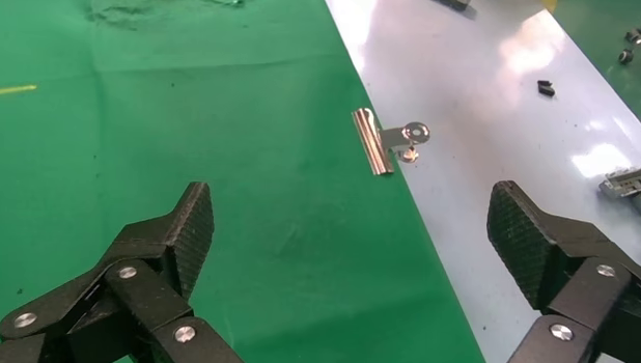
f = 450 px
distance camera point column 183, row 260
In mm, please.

approx. 123 mm

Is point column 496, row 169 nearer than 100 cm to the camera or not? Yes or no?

yes

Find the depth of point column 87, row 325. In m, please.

approx. 0.094 m

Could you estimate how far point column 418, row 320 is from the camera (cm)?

approx. 32.3 cm

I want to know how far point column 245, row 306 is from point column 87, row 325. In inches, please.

approx. 8.8 in

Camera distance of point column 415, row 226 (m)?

approx. 0.367 m

